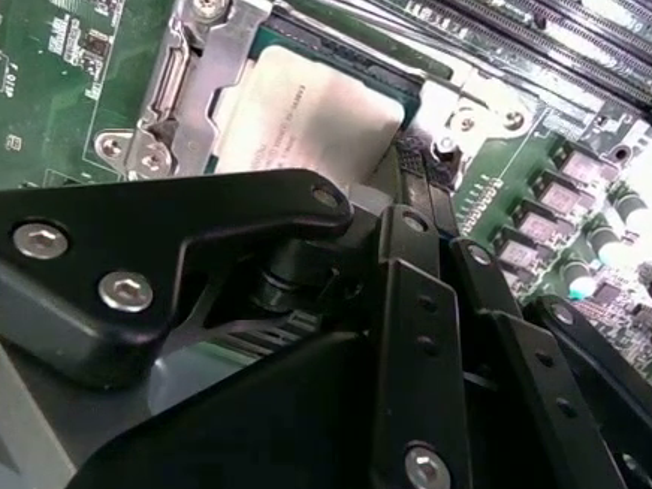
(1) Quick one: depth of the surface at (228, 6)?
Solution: 13.7 centimetres
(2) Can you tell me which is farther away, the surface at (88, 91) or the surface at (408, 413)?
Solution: the surface at (88, 91)
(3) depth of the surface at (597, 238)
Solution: 16.7 centimetres
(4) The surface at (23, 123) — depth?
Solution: 16.5 centimetres
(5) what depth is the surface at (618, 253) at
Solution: 16.3 centimetres
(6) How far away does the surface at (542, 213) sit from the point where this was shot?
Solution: 16.2 centimetres
